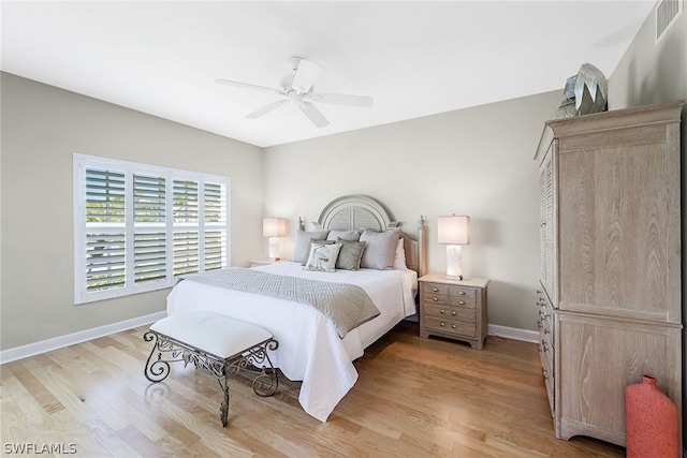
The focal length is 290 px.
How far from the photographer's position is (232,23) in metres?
2.03

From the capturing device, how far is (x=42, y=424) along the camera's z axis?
1888 millimetres

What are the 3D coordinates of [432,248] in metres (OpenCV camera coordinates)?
(1.14, 0.25, 3.72)

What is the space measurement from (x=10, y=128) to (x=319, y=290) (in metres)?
3.35

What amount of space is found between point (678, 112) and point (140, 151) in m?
4.88

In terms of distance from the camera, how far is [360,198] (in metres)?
4.20

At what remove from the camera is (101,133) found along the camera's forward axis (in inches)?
132

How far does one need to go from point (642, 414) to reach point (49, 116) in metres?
5.21

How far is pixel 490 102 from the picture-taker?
331 centimetres

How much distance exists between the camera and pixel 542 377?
8.02 feet

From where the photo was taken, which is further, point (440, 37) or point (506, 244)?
point (506, 244)

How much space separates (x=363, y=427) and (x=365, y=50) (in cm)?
277

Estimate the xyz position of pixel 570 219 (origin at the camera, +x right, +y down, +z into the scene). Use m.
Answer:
(1.33, -0.06, 1.69)

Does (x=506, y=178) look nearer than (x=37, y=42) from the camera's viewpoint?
No

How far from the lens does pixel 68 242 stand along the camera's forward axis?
3117 mm

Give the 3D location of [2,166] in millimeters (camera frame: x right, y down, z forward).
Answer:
(-3221, -588, 2721)

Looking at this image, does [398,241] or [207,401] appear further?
[398,241]

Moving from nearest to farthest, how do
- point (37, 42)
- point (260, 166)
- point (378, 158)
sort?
1. point (37, 42)
2. point (378, 158)
3. point (260, 166)

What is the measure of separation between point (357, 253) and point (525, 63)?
2.47 metres

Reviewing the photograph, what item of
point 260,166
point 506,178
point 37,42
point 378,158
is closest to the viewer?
point 37,42

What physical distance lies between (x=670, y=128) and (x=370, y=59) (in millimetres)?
1978

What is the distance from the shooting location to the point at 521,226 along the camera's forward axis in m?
3.18

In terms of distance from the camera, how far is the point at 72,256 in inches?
124
